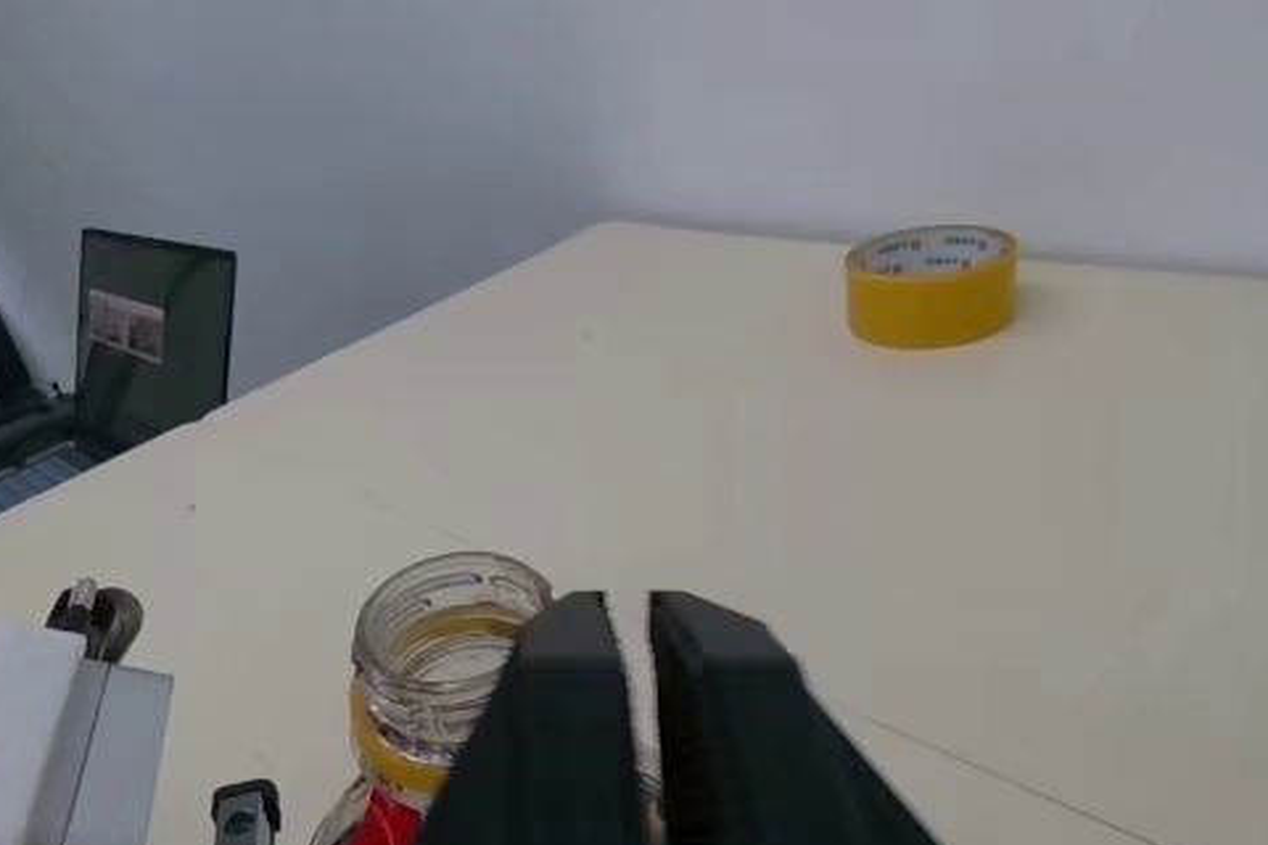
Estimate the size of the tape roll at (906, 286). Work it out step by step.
Actual size: about 8.7 cm
Edges: (849, 286), (1013, 286)
Size in pixels = 1013 - 849 = 164 px
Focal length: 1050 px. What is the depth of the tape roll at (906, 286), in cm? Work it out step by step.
Distance from the camera = focal length * actual size / size in pixels = 1050 * 8.7 / 164 = 55.7 cm
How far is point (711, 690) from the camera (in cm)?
7.6
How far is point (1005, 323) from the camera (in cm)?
57.7
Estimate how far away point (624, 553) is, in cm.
46.4
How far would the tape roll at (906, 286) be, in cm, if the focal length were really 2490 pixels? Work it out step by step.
Distance from the camera = focal length * actual size / size in pixels = 2490 * 8.7 / 164 = 132.1 cm
